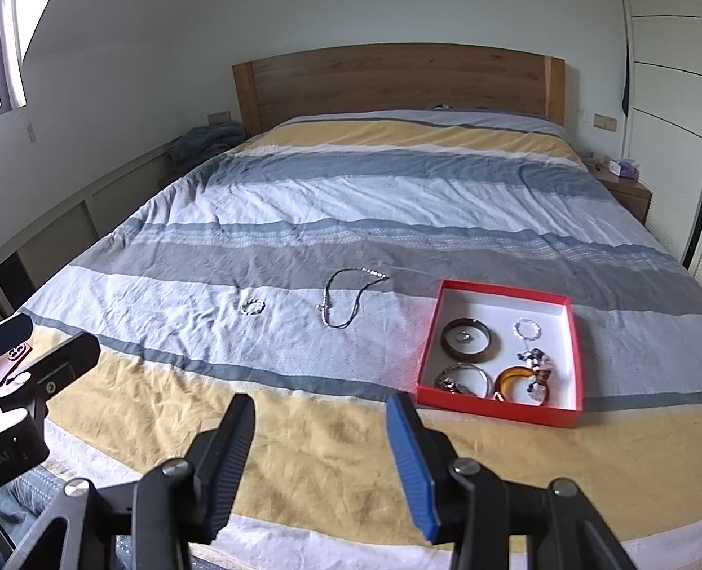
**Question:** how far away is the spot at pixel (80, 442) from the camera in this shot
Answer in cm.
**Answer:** Around 32.4cm.

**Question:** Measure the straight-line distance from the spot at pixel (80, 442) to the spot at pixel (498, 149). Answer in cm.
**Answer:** About 157.7cm apart.

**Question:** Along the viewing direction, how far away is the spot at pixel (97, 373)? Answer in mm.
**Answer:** It's 430mm away.

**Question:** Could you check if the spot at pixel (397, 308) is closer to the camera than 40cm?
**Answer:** No.

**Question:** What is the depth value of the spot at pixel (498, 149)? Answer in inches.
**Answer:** That's 50.4in.

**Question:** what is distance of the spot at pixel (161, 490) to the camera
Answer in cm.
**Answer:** Its depth is about 6.3cm.

